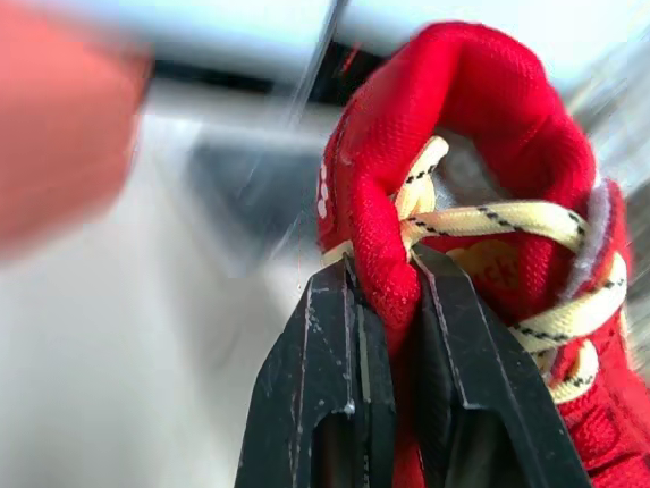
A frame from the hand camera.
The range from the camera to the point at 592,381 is 7.6 centimetres.
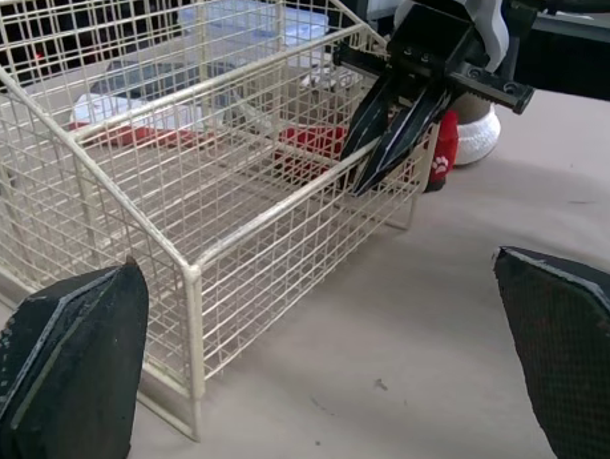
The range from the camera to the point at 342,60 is 33.1 centimetres.
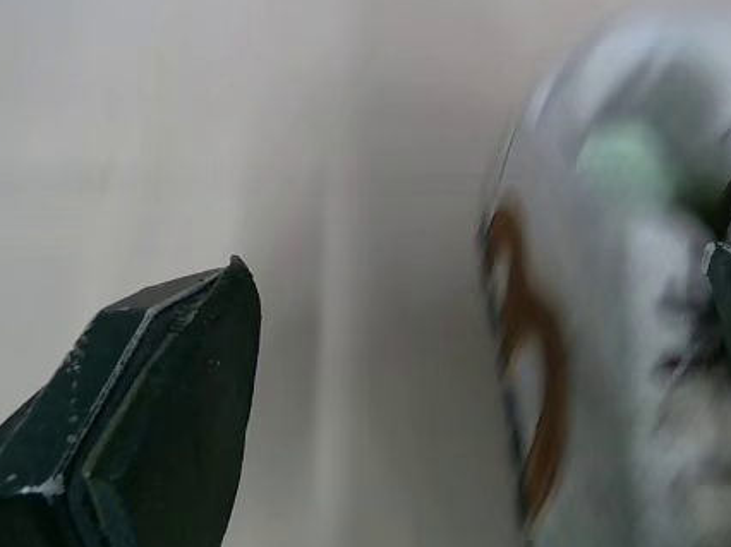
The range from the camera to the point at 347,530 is 14.1 centimetres.
